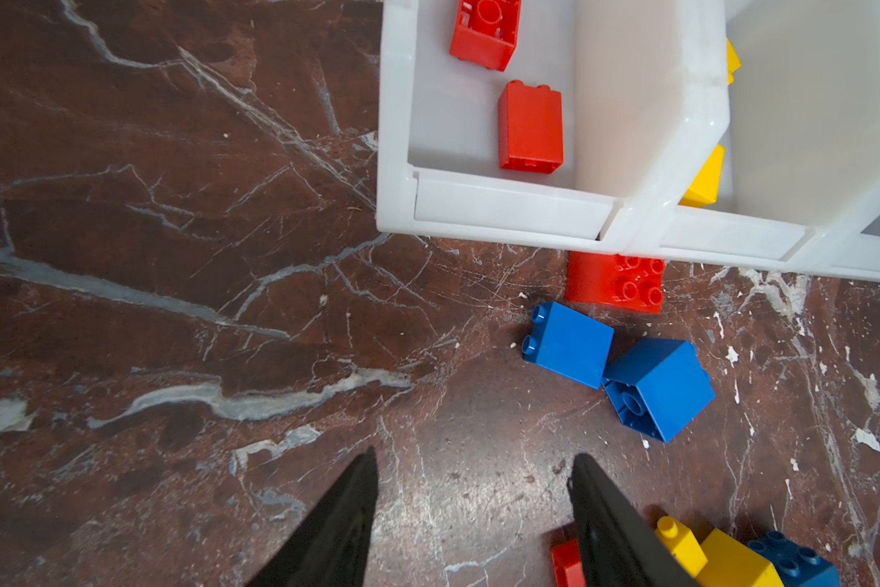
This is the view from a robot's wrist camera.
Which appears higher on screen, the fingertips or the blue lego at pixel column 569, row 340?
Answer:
the blue lego at pixel column 569, row 340
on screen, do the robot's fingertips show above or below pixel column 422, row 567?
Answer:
above
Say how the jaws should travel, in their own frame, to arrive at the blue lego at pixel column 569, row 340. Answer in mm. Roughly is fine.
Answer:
right 51 / down 21 / forward 85
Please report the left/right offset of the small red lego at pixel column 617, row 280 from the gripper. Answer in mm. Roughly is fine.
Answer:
right 79
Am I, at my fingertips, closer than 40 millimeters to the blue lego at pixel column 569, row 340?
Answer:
no
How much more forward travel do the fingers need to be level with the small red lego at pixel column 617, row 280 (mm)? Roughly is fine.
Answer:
103
